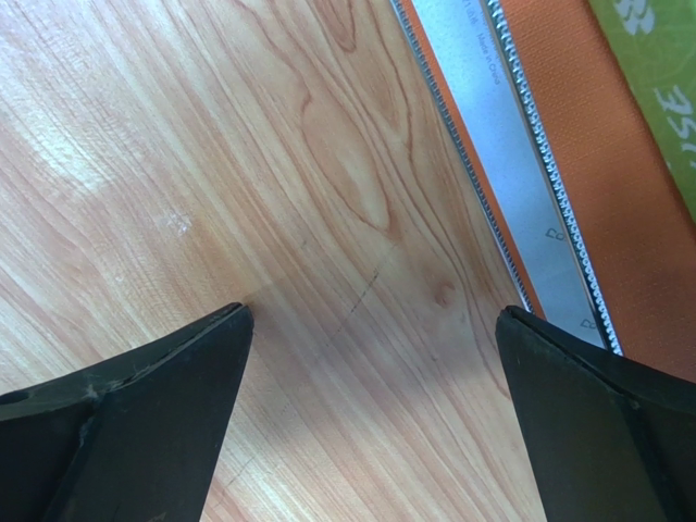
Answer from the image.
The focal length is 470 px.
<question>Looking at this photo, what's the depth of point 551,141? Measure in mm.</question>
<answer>around 129mm</answer>
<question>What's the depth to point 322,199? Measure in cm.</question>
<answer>around 14.1cm</answer>
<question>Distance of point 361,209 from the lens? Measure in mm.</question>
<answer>around 143mm</answer>
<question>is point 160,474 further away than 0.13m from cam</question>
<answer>no</answer>
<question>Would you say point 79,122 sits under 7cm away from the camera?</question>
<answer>no</answer>
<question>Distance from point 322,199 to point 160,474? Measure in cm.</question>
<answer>around 8.2cm</answer>
